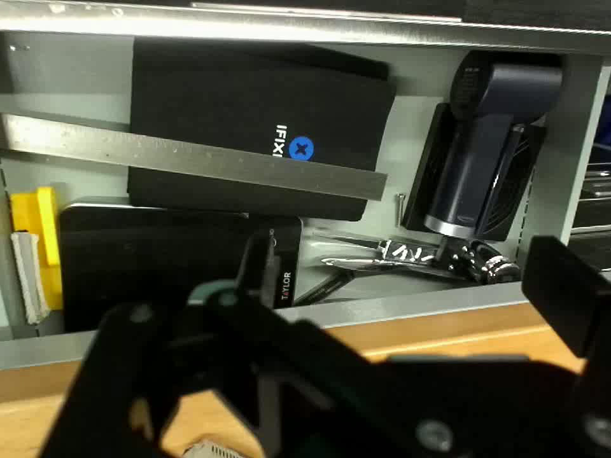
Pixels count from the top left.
1. Point x=403, y=175: how much farther than point x=55, y=217, in meters? Roughly is fine.
about 0.09 m
2. Point x=224, y=32 is how far from the camera, in meters? Roughly is fine.
about 0.29 m
3. From the camera's viewpoint, is point x=326, y=139 closer in than point x=556, y=375? Yes or no?
no
4. how far is point x=215, y=20 from point x=48, y=187 in real life
[meters] Roughly is fine.
about 0.19 m
5. What depth does the camera see point x=48, y=187 at, in meters? Roughly is fine.
about 0.37 m
6. What is the distance between the camera and point x=215, y=20, in meters? Roughly is fine.
about 0.29 m
7. Give the 3D distance separating point x=556, y=375 and point x=403, y=175. [meters] Roughly is fine.
about 0.39 m
8. What is the true 3D distance from point x=55, y=217 to point x=326, y=139, in meters? Roughly is fine.
about 0.22 m
